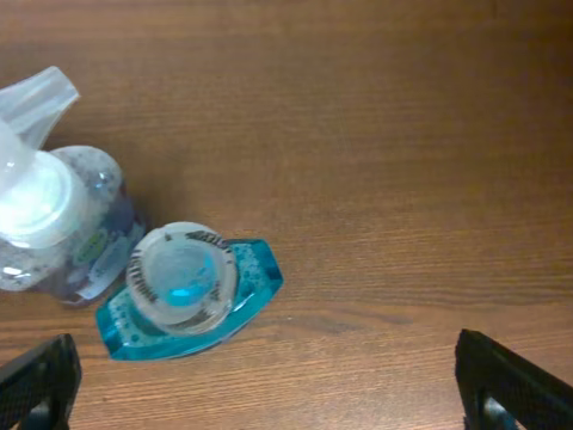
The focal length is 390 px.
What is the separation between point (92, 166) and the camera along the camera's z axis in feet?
0.62

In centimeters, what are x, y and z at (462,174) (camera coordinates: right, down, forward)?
(15.2, -3.5, 34.7)

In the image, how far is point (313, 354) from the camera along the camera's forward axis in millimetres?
275

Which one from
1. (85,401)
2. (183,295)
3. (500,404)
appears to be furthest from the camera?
(85,401)

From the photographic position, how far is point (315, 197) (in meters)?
0.32

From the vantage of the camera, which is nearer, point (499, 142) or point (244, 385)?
point (244, 385)

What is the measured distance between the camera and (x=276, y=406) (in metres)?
0.26

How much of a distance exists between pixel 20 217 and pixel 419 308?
0.873 ft

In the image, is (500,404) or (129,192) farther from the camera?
(129,192)

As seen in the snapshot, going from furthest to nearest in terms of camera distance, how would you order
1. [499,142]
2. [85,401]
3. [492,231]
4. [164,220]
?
[499,142], [492,231], [164,220], [85,401]

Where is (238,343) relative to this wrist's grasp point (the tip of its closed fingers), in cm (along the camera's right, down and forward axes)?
(-2.6, 5.5, 17.4)

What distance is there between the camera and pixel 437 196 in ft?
1.10

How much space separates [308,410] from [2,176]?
230mm

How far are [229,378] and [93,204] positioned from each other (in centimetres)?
15.1

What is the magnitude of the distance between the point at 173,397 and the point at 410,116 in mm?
301

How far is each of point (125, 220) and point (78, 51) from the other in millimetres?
205

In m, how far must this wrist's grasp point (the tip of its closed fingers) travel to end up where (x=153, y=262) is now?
0.04

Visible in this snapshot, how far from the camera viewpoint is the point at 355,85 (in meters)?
0.36

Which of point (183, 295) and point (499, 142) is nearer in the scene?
point (183, 295)

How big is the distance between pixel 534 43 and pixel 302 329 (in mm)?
382

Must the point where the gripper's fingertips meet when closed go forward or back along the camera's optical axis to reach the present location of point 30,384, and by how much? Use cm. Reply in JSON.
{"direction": "back", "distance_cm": 2.2}

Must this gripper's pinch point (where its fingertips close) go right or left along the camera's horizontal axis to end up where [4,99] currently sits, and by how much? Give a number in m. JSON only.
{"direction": "left", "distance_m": 0.089}

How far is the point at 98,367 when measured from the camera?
0.815 feet

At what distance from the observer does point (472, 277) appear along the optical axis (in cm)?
31.6

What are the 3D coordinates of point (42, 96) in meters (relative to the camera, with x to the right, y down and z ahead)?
(-0.085, -0.042, 0.128)

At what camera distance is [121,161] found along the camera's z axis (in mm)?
298

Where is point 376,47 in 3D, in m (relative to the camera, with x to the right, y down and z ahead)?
(0.087, -0.163, 0.381)
